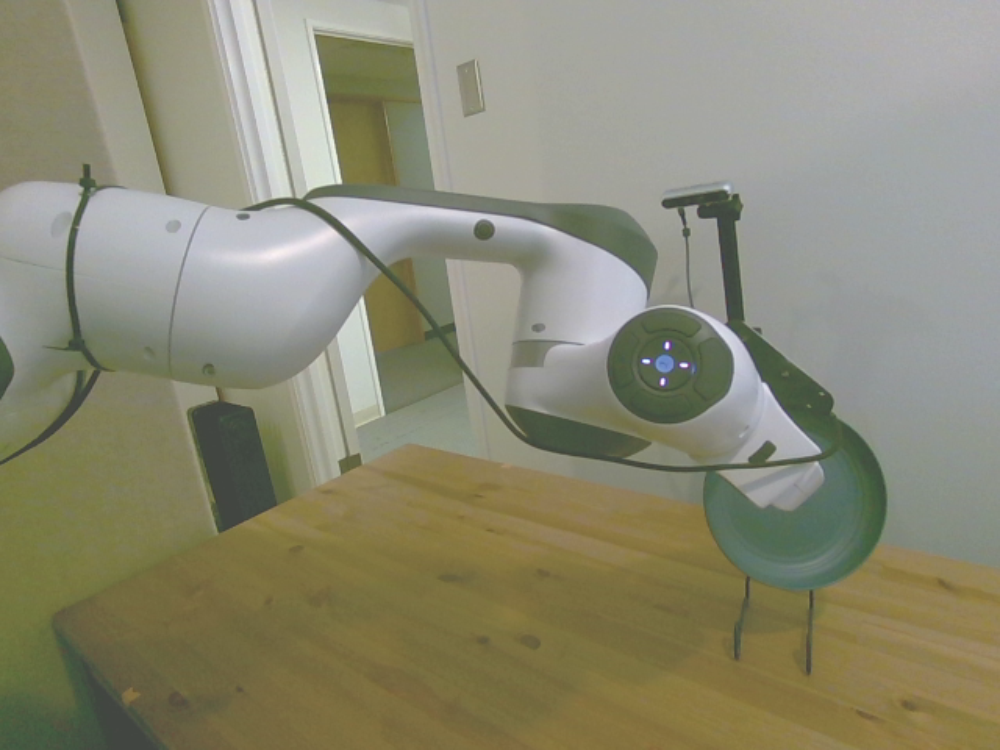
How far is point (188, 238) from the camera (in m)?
0.335
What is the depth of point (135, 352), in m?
0.333
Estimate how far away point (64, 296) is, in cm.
31.2
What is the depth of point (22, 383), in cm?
32.4
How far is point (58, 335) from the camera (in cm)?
32.0
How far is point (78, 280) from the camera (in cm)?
31.1
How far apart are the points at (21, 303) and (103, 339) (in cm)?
3.9
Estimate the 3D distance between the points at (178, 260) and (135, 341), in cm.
5.0
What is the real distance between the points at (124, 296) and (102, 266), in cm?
1.8
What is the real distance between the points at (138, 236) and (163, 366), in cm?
7.2
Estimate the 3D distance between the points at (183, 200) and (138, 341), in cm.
8.7
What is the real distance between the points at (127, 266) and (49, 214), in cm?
4.6
